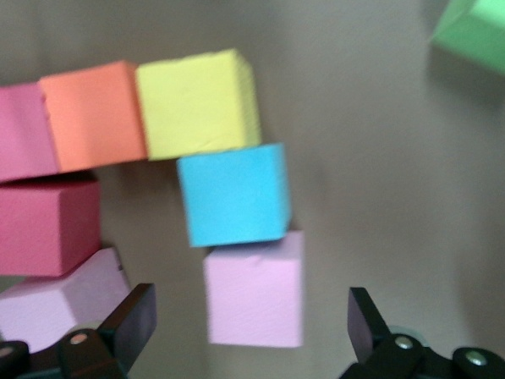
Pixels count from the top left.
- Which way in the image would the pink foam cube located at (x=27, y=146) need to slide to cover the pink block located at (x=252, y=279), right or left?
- Right.
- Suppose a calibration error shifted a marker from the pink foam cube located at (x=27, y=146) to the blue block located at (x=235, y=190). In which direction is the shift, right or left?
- Right.
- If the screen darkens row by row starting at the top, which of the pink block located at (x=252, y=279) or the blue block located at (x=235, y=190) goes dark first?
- The blue block.
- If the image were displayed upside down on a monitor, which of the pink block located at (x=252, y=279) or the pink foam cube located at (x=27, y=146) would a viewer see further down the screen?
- The pink foam cube.
